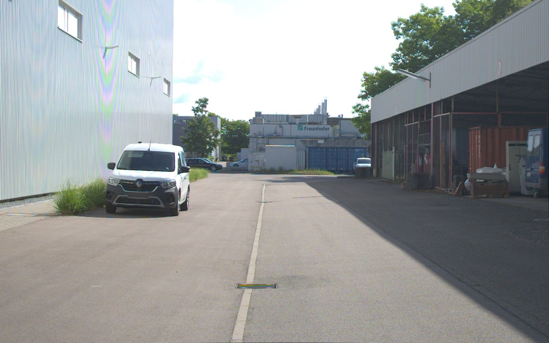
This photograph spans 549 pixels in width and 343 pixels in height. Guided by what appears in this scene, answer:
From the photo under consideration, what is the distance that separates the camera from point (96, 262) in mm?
13804

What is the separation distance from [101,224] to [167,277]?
8.02 m

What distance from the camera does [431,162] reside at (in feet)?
157

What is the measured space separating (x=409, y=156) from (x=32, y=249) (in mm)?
43813

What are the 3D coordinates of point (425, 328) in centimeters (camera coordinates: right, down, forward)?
(137, 143, 879)

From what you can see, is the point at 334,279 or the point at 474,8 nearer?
the point at 334,279

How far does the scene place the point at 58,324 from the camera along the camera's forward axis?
29.1 feet

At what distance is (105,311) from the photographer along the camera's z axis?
9655 mm

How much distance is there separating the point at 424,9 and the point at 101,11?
45079mm

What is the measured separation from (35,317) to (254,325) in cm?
205

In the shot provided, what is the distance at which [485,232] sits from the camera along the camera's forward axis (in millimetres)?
19251

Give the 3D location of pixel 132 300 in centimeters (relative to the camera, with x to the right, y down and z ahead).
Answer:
(-151, 142, 1055)

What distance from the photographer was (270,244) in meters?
17.8

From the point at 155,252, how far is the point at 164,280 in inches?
129

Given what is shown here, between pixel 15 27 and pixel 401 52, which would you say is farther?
pixel 401 52

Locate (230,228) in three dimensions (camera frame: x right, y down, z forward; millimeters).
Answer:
(-909, 1293, 21002)

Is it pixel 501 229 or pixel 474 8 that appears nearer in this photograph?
pixel 501 229

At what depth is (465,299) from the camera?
10.4 metres

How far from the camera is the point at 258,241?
1845 cm

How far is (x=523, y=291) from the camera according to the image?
35.6 ft

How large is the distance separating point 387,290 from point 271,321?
2.27 meters

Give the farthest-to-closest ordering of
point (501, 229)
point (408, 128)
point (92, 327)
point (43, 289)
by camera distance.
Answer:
point (408, 128) → point (501, 229) → point (43, 289) → point (92, 327)

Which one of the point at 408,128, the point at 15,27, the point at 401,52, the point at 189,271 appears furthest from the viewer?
the point at 401,52
